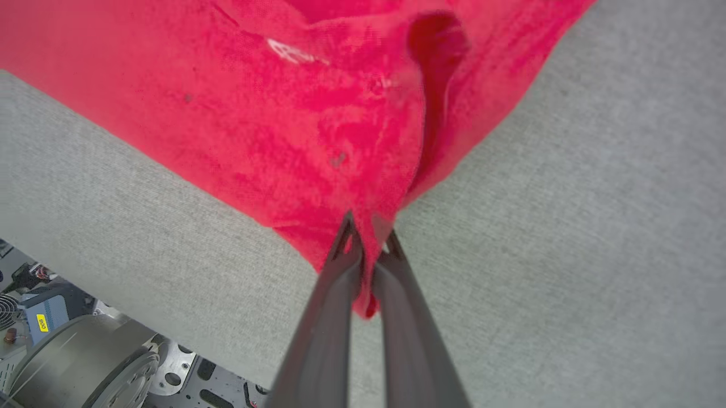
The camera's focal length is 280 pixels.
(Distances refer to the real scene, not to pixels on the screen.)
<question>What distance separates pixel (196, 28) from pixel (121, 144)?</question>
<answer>Roughly 2.8 in.</answer>
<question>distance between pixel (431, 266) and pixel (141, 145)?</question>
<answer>Roughly 5.9 in.</answer>
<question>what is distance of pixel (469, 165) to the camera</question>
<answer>Roughly 4.7 in.</answer>
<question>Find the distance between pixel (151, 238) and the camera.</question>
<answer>Roughly 5.8 in.</answer>
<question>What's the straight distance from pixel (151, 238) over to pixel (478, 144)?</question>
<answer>Roughly 6.7 in.</answer>
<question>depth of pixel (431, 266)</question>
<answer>Roughly 5.1 in.</answer>
